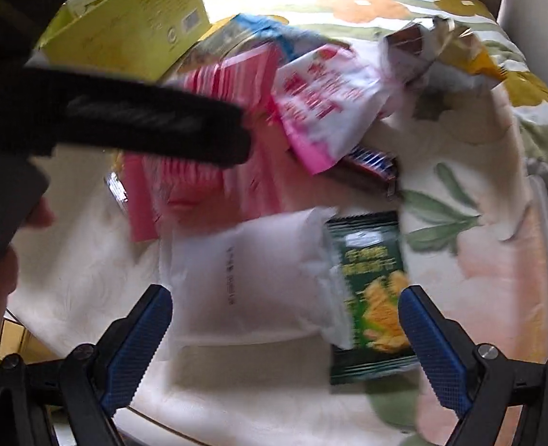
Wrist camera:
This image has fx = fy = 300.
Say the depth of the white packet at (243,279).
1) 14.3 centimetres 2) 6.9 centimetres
1
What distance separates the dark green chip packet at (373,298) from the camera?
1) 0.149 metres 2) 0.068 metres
1
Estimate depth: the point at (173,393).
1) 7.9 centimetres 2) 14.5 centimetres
2
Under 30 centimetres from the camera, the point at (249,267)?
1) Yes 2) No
1
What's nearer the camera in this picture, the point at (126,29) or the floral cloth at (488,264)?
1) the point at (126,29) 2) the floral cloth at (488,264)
2
